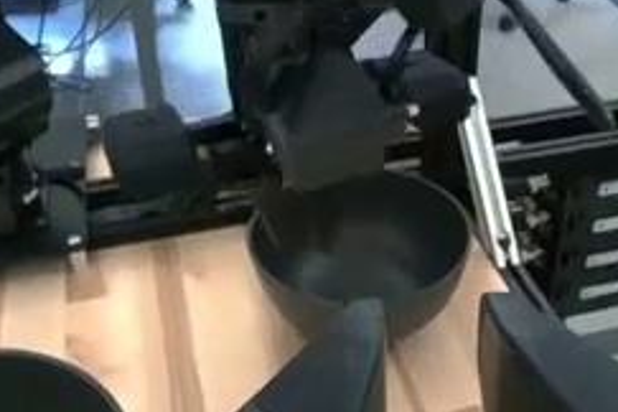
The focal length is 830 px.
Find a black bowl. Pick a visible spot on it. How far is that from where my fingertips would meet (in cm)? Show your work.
Where the fingertips would meet: at (428, 333), depth ≈ 11.0 cm
Black bowl: at (362, 240), depth ≈ 61.0 cm
Ahead = object depth − fingertip depth = 61.0 − 11.0 = 50.0 cm
Right of the fingertips ≈ -0.2 cm
Down from the fingertips ≈ 1.9 cm
Straight-line distance = √(ahead² + right² + down²) = √(50.0² + (-0.2)² + 1.9²) = 50.0 cm
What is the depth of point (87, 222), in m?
0.652
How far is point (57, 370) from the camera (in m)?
0.370
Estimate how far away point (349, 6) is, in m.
0.373
